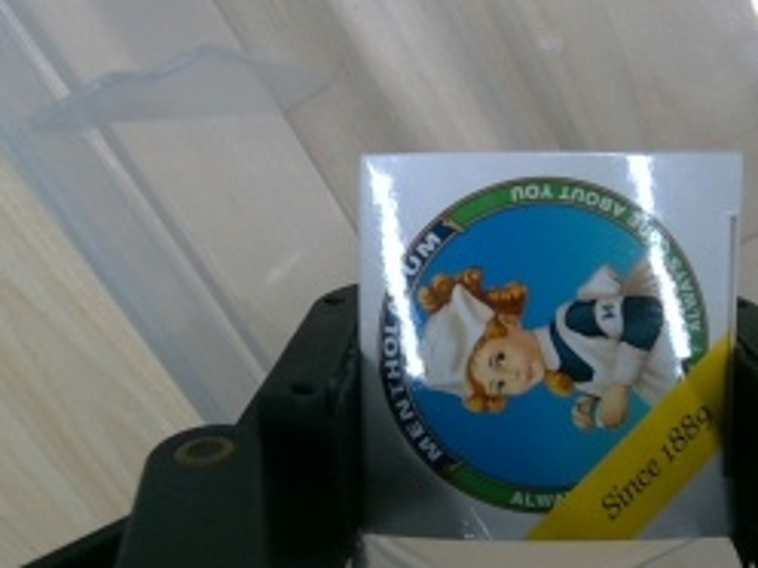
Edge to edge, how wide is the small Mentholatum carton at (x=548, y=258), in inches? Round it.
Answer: 2
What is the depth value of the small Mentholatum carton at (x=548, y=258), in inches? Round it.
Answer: 3
